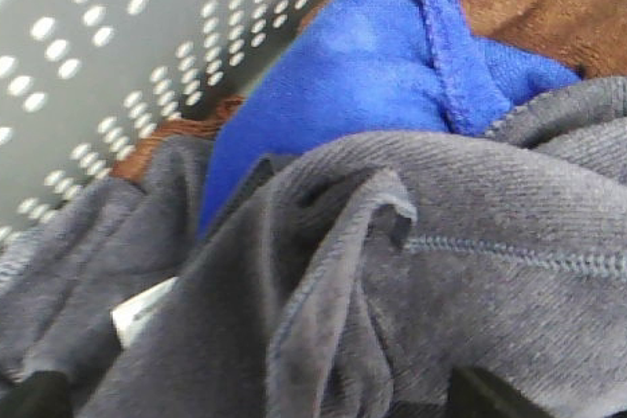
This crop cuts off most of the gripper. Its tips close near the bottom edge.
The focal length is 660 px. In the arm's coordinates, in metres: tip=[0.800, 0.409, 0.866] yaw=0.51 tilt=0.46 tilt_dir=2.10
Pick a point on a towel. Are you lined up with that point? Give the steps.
Towel: pixel (388, 57)
Going straight down, the gripper lands at: (254, 391)
Error right in the image ≈ 0.038 m
Error up in the image ≈ 0.093 m
Image right, in the arm's axes = (cos(yaw), sin(yaw)) = (cos(0.51), sin(0.51)) = (0.873, 0.488)
Image up, in the arm's axes = (-sin(yaw), cos(yaw)) = (-0.488, 0.873)
Move = error right × image right + error up × image up = 0.038 × (0.873, 0.488) + 0.093 × (-0.488, 0.873) = (-0.012, 0.100) m
New position = tip + move = (0.800, 0.409) + (-0.012, 0.100) = (0.788, 0.509) m
Distance to move = √((-0.012)² + 0.100²) = 0.101 m
Lined up (within 0.02 m)? 0.101 ≥ 0.02, so no
